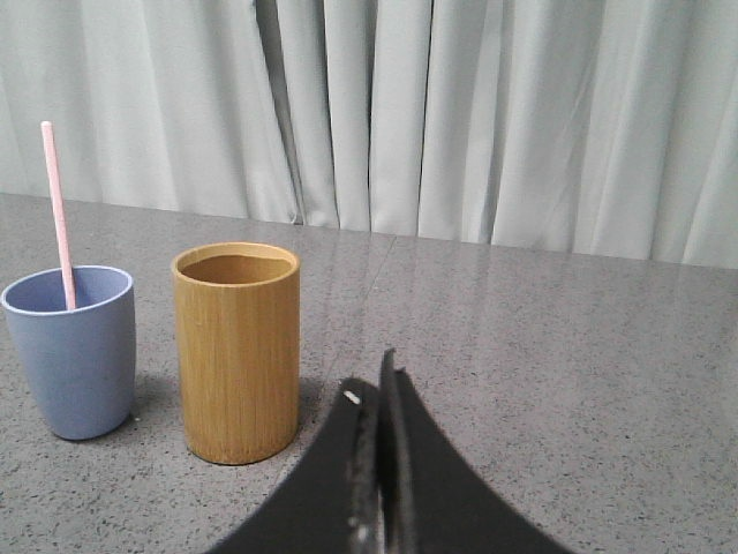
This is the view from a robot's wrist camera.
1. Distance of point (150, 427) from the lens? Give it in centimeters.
I'd estimate 41 centimeters.
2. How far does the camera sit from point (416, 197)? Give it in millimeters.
Close to 827 millimeters.
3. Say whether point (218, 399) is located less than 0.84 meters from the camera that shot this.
Yes
